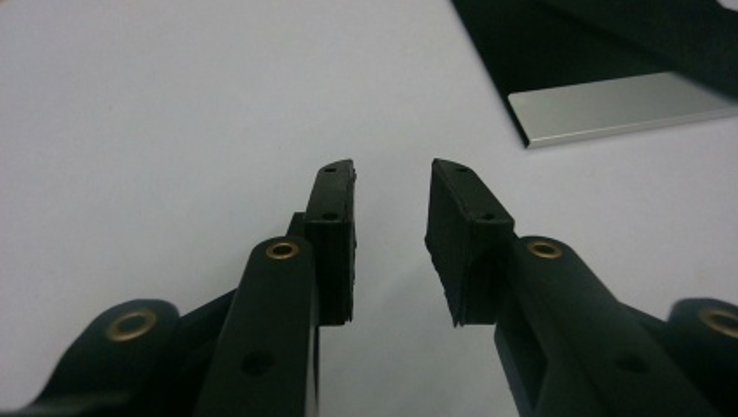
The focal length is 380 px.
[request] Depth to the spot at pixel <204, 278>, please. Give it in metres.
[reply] The spot at pixel <204, 278> sits about 0.136 metres away.
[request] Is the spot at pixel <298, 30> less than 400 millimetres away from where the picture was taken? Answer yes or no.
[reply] yes
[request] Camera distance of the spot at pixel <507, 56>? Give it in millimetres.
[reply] It's about 196 millimetres away.
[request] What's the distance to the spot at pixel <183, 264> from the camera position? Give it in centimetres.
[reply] It's roughly 13.9 centimetres from the lens.
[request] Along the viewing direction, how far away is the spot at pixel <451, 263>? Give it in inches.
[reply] The spot at pixel <451, 263> sits about 3.6 inches away.
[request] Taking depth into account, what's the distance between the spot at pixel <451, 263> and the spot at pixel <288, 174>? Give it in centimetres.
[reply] Roughly 9.1 centimetres in a straight line.
